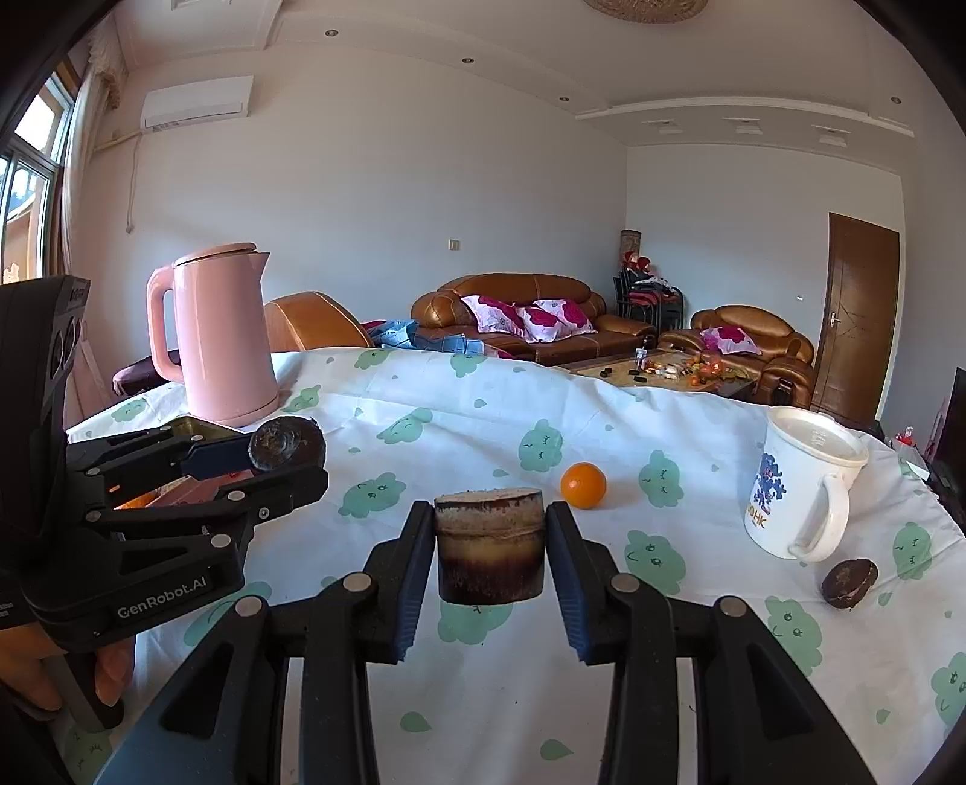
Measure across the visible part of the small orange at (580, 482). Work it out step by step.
True size ≈ 3.7 cm
Opposite edges: (567, 469), (600, 502)
Size in the image = √((600 - 567)² + (502 - 469)²) = 47 px
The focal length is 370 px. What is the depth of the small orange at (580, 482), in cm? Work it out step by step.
Distance = focal length · true size / size in the image = 370 · 3.7 / 47 = 29.1 cm
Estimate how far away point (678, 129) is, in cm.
275.8
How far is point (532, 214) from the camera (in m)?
3.195
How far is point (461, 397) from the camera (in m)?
0.415
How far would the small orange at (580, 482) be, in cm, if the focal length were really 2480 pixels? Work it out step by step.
Distance = focal length · true size / size in the image = 2480 · 3.7 / 47 = 195.2 cm
